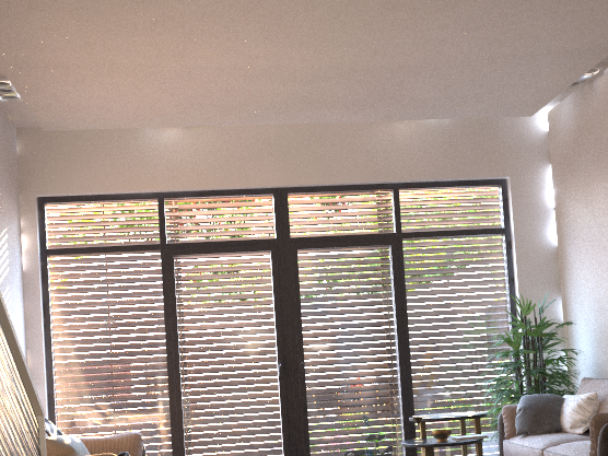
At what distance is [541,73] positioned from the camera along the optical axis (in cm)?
798

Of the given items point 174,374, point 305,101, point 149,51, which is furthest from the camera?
point 174,374

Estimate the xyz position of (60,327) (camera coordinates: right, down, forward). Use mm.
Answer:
(-2280, 939, 9158)

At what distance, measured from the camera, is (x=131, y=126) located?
8.90 metres

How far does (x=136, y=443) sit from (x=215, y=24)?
3.30 meters

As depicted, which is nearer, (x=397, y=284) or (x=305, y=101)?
(x=305, y=101)

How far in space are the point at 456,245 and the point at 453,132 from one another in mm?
1111

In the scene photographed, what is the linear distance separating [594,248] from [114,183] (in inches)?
176

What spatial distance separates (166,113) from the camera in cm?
854

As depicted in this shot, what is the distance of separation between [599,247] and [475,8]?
3.05 meters

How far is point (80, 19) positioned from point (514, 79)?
3.63 m

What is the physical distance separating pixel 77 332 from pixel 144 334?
625 mm

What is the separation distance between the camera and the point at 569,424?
748 cm

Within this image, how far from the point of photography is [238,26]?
6.54 meters

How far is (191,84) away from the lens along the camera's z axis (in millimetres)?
7756

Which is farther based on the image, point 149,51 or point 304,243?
point 304,243

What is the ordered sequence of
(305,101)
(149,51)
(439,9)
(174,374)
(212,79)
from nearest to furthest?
(439,9)
(149,51)
(212,79)
(305,101)
(174,374)

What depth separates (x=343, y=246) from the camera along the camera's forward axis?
9.45 meters

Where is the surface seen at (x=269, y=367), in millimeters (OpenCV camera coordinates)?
(-333, 1351, 9287)

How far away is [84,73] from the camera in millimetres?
7345

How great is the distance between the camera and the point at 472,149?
9.63 metres

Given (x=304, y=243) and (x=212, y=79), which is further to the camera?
(x=304, y=243)

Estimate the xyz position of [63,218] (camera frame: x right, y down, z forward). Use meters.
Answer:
(-2.26, -0.08, 9.31)
